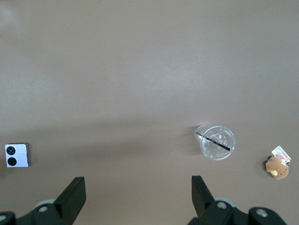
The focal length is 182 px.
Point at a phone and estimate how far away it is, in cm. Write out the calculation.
Pixel: (17, 155)
Edge pixels: (16, 143), (17, 167)
Size in pixels = sqrt((17 - 16)**2 + (167 - 143)**2) = 24 px
Actual size ~ 8.6 cm
Depth = focal length * actual size / size in pixels = 182 * 8.6 / 24 = 65.2 cm
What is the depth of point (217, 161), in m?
0.649
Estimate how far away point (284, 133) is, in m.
0.637
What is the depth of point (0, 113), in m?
0.636
